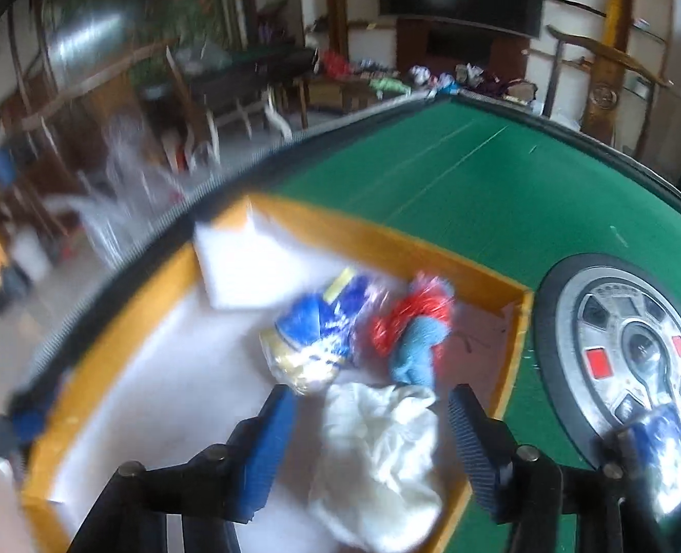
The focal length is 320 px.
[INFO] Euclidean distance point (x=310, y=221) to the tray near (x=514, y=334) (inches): 6.5
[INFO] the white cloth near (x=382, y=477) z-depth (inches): 4.2
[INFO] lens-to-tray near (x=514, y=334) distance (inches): 6.0
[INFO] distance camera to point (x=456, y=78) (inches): 74.2
